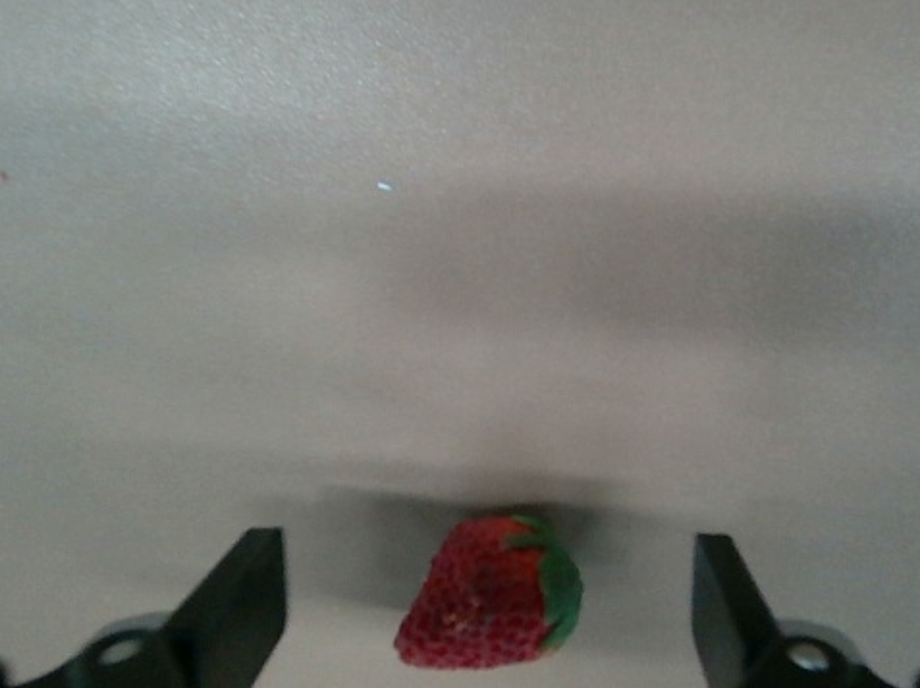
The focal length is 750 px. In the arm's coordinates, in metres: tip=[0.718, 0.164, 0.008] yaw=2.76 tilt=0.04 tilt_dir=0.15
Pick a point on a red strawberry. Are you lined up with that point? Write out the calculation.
Red strawberry: pixel (498, 596)
Going straight down, the gripper lands at: (495, 551)
Error right in the image ≈ 0.002 m
Error up in the image ≈ -0.002 m
Image right, in the arm's axes = (cos(yaw), sin(yaw)) = (cos(2.76), sin(2.76)) = (-0.928, 0.372)
Image up, in the arm's axes = (-sin(yaw), cos(yaw)) = (-0.372, -0.928)
Move = error right * image right + error up * image up = 0.002 * (-0.928, 0.372) + (-0.002) * (-0.372, -0.928) = (-0.001, 0.003) m
New position = tip + move = (0.718, 0.164) + (-0.001, 0.003) = (0.717, 0.167) m
Distance to move = sqrt((-0.001)^2 + 0.003^2) = 0.003 m
Lined up (within 0.02 m)? 0.003 < 0.02, so yes
